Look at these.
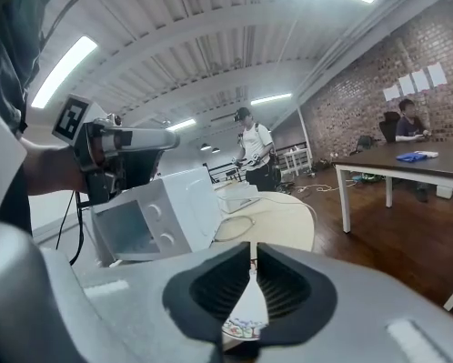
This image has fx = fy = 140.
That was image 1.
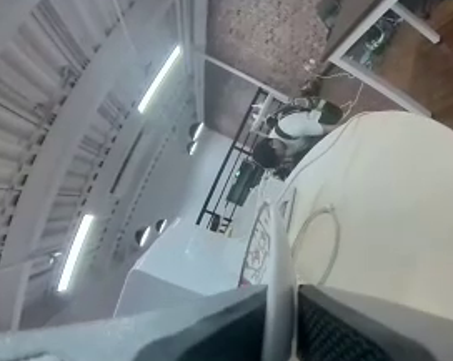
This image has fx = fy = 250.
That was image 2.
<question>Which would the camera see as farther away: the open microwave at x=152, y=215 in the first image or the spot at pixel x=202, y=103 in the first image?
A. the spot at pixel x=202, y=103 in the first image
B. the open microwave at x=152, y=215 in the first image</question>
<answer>A.</answer>
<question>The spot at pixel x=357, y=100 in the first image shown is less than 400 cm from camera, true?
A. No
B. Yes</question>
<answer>B.</answer>
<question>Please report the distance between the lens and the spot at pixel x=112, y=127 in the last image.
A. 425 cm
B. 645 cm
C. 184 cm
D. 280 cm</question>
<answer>A.</answer>
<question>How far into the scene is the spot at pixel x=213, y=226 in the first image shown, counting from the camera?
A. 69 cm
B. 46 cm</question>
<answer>B.</answer>
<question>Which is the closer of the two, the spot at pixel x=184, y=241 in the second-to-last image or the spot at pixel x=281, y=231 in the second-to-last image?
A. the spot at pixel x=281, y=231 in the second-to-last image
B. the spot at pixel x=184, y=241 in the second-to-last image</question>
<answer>B.</answer>
